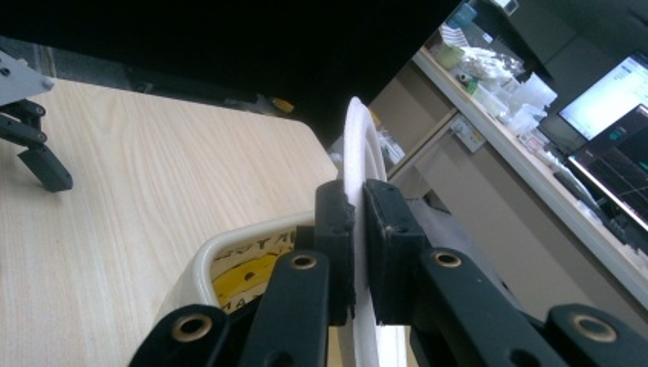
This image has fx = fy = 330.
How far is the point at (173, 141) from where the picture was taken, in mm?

approx. 408 mm

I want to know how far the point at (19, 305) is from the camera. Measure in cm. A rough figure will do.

approx. 23 cm

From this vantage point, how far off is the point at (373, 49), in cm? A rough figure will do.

approx. 122 cm

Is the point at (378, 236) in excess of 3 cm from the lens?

yes

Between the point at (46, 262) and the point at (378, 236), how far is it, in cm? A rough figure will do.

approx. 29 cm

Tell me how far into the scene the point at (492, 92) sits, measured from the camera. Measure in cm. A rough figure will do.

approx. 155 cm

